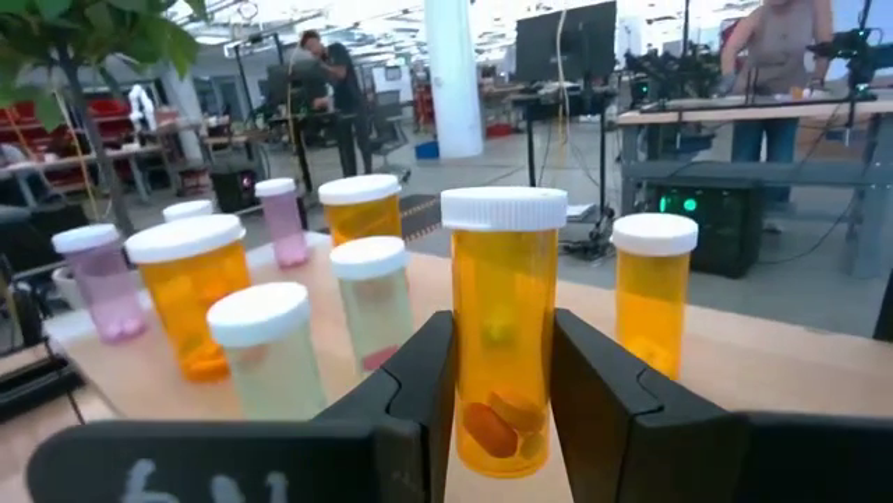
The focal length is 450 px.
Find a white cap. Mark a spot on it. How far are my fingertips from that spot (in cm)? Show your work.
Where the fingertips would meet: pixel (494, 330), depth ≈ 10.9 cm
White cap: pixel (479, 208), depth ≈ 8.7 cm
Ahead = object depth - fingertip depth = 8.7 - 10.9 = -2.2 cm
Right of the fingertips ≈ -0.5 cm
Down from the fingertips ≈ -2.7 cm
Total distance = sqrt(ahead^2 + right^2 + down^2) = sqrt((-2.2)^2 + (-0.5)^2 + (-2.7)^2) = 3.5 cm
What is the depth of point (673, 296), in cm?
16.5
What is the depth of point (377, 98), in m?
4.68
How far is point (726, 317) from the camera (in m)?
0.21
